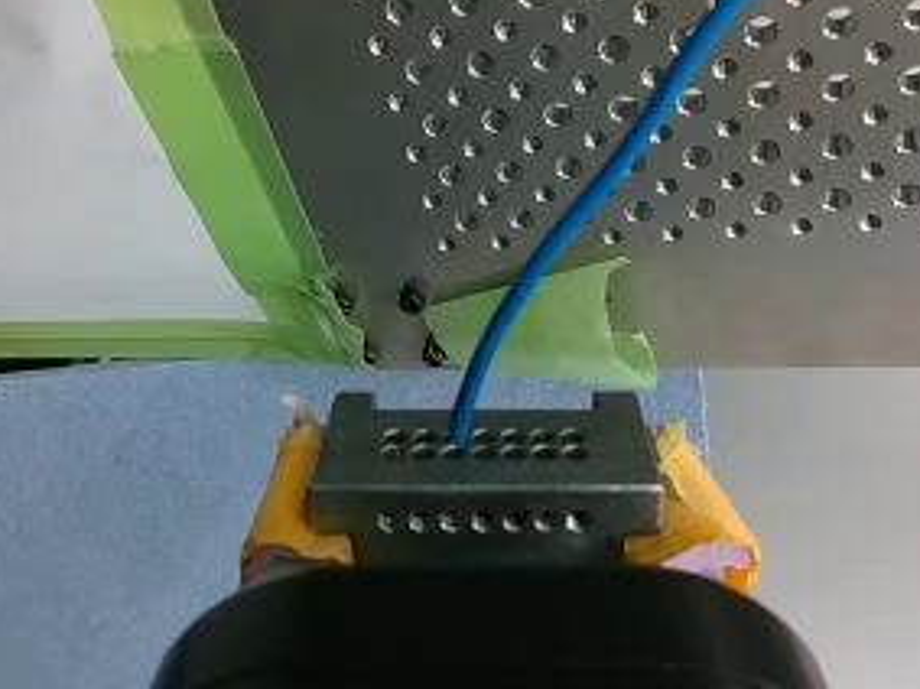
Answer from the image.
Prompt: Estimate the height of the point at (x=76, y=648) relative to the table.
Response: Around 5.6 cm

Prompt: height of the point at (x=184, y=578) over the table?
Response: Around 3.6 cm

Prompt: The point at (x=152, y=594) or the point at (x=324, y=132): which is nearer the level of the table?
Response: The point at (x=324, y=132)

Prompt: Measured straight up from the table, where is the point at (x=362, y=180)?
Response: Around 0.0 cm

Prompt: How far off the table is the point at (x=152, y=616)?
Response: Around 4.5 cm

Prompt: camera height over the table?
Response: Around 26.4 cm

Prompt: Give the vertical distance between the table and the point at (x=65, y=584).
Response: Around 4.2 cm

